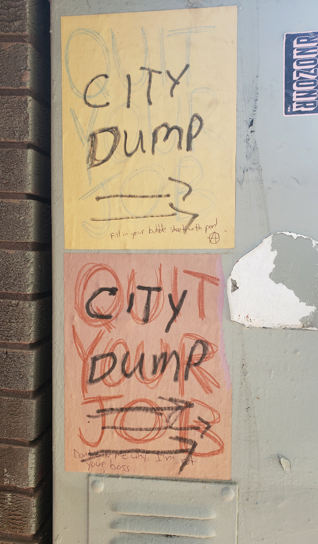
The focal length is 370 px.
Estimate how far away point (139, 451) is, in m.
0.465
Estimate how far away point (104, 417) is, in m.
0.468
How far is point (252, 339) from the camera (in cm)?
45.3
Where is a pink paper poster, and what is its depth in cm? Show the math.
Position in the image: (146, 366)
Edges: (136, 255), (157, 475)
Span in the image = √((157 - 136)² + (475 - 255)²) = 221 px
Real span ≈ 27.9 cm
Distance = focal length · real span / span in the image = 370 · 27.9 / 221 = 46.7 cm
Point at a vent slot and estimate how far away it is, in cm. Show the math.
Position in the image: (163, 525)
Edges: (111, 522), (214, 530)
Span in the image = √((214 - 111)² + (530 - 522)²) = 103 px
Real span ≈ 12.8 cm
Distance = focal length · real span / span in the image = 370 · 12.8 / 103 = 46.0 cm
